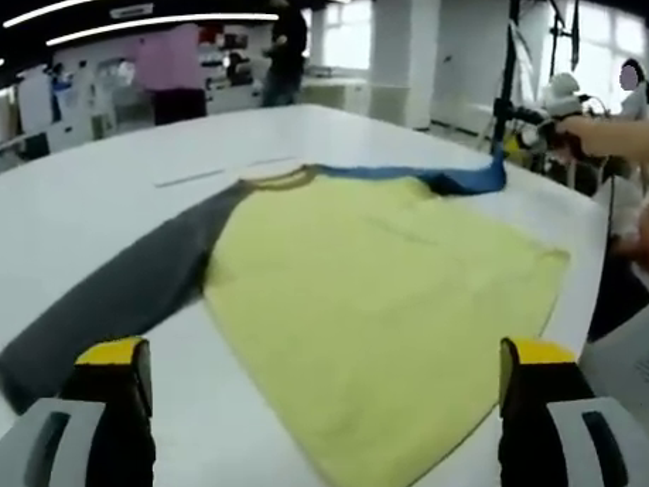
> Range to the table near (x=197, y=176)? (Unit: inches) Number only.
18.9
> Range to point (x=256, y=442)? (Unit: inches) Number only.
5.8
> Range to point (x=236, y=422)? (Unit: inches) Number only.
6.1
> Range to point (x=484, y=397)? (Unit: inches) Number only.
6.6
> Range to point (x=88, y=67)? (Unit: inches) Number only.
144.6
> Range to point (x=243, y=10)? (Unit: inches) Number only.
181.0
